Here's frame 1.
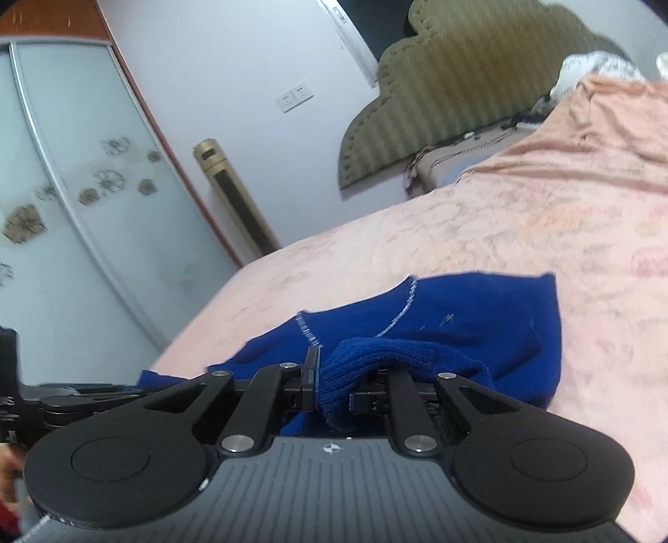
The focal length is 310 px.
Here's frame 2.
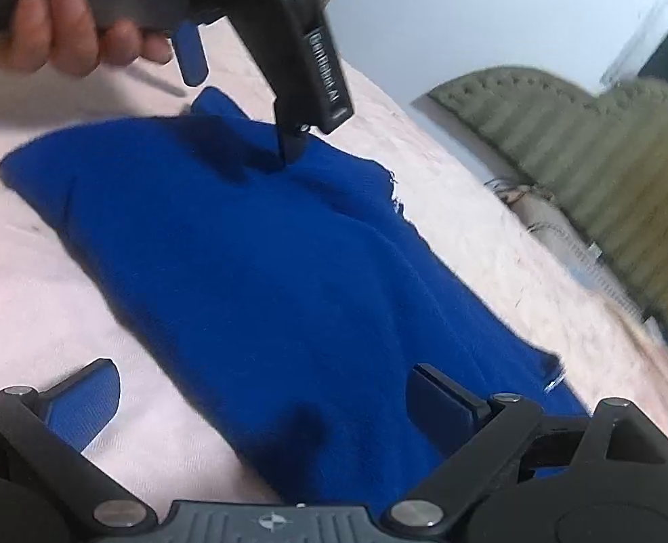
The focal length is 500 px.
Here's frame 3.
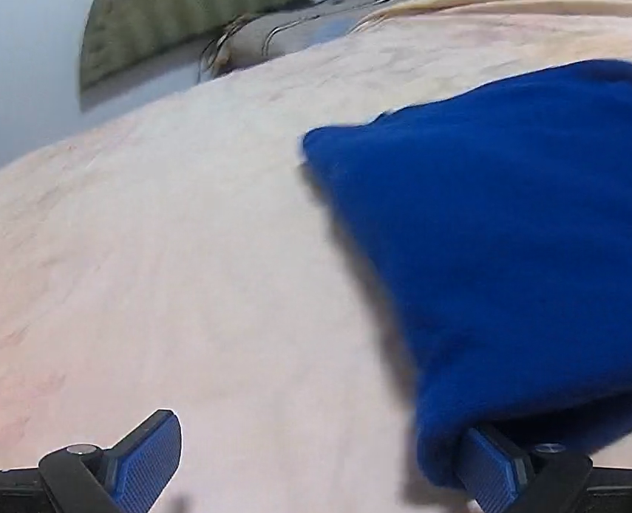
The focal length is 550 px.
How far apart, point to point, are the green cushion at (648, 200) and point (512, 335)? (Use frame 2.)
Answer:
132.6 centimeters
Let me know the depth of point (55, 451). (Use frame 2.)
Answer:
6.7 centimeters
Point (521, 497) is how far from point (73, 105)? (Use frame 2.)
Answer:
28.4 centimeters
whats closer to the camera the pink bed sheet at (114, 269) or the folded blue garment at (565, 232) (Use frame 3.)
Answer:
the folded blue garment
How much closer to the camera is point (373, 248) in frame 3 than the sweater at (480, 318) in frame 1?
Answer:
5.9 centimeters
